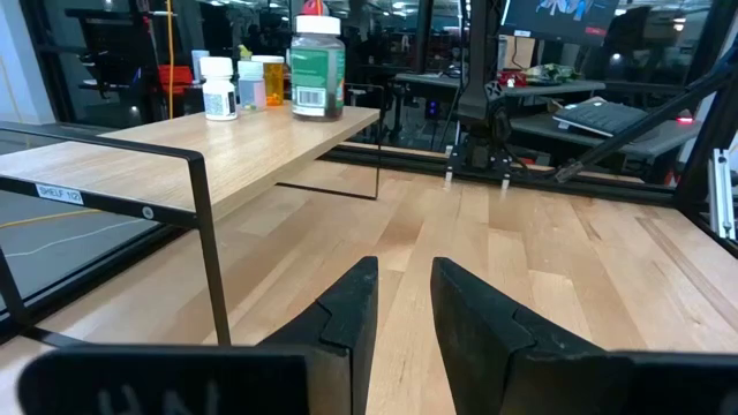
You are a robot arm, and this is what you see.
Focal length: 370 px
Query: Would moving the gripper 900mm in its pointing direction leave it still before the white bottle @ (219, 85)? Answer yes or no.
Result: No
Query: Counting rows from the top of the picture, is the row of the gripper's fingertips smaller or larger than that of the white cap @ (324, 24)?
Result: Larger
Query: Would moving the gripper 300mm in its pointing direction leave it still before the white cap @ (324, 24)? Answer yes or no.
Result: Yes
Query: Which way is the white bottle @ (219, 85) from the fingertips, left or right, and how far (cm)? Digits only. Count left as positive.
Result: 19.4
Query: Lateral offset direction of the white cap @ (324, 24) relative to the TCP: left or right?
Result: left
